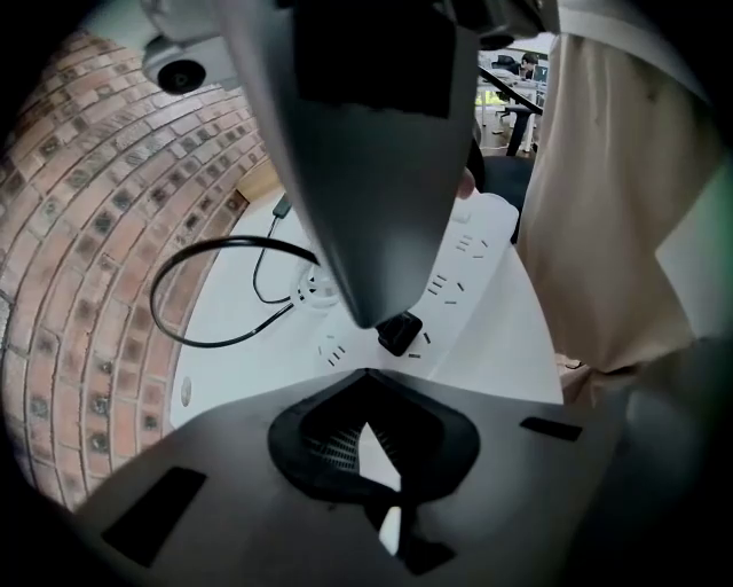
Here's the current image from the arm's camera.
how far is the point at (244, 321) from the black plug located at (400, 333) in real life about 23.2 cm
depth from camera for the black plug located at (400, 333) about 10.1 cm
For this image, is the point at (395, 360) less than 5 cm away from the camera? no
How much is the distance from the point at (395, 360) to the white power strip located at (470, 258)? about 8.9 cm
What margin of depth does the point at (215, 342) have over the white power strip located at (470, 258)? about 10.8 cm
